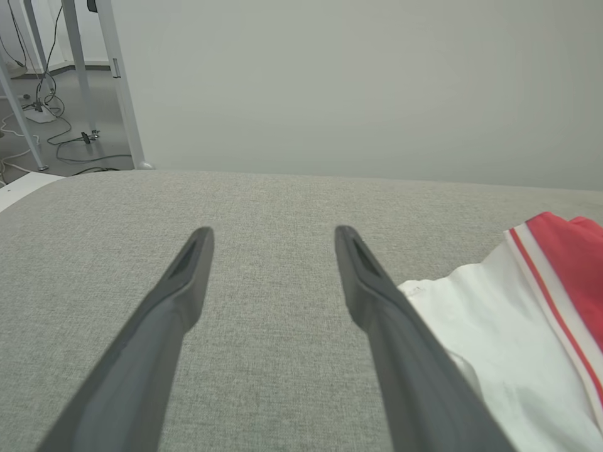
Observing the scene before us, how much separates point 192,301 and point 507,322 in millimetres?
227

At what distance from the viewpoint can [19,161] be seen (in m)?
1.073

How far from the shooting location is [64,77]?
2.213 m

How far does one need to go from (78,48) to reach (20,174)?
0.553 metres

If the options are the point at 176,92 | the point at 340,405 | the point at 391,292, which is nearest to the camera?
the point at 391,292

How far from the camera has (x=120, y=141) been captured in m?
1.329

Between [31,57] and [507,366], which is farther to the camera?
[31,57]

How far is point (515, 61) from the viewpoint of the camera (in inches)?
20.16

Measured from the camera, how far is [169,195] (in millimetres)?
328

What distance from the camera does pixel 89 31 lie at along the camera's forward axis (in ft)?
6.698

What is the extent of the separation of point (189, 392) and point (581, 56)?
2.318ft

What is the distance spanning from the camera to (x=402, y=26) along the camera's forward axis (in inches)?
18.98

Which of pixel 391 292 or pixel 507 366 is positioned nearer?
pixel 391 292

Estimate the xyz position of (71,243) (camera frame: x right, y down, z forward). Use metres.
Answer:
(-0.208, 0.016, 0.254)

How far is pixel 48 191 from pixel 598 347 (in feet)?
1.726

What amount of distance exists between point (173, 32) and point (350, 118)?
0.346 metres

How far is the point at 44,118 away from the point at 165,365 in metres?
2.042

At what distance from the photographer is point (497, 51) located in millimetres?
504

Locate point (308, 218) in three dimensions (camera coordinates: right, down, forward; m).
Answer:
(0.007, -0.008, 0.307)

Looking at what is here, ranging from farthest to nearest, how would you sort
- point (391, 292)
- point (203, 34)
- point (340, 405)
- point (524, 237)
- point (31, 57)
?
point (31, 57)
point (203, 34)
point (524, 237)
point (340, 405)
point (391, 292)

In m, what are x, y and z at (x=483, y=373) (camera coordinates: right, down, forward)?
(0.102, 0.083, 0.186)

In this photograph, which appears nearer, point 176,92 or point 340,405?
point 340,405

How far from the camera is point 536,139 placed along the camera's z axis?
1.947 ft
